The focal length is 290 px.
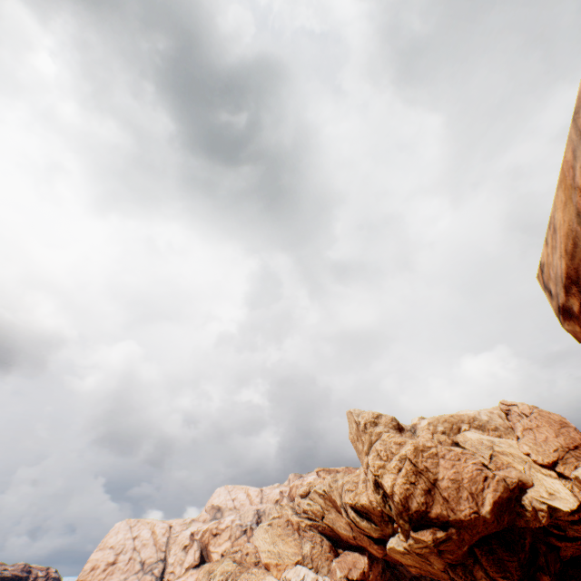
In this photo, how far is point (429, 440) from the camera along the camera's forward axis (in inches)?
2352

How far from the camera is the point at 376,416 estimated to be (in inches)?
2694

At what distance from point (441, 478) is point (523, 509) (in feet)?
42.7

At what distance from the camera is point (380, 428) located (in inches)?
2586

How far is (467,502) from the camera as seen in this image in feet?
156

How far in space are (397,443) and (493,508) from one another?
16.9 metres

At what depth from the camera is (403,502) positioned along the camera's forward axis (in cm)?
5044

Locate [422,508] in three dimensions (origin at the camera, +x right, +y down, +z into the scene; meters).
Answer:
(22.42, 37.06, 49.31)

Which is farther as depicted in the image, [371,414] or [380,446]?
[371,414]

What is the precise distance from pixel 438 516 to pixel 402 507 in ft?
18.0

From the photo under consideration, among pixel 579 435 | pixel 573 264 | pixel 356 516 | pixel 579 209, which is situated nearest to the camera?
pixel 579 209

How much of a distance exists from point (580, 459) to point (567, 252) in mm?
74782

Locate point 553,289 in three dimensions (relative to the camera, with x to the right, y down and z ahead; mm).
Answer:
(3799, -20, 4199)

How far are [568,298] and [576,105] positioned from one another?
220 cm

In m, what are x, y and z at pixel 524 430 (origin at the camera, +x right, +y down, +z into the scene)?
(47.50, 28.50, 59.03)

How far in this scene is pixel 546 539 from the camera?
49.9 metres

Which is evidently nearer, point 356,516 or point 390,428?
point 390,428

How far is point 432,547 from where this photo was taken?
167 ft

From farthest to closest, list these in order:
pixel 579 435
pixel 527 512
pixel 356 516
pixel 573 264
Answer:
pixel 356 516 → pixel 579 435 → pixel 527 512 → pixel 573 264

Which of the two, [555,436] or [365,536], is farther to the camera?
[365,536]

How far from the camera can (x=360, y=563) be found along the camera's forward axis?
242ft

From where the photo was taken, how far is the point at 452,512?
1882 inches

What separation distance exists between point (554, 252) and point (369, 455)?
69758mm
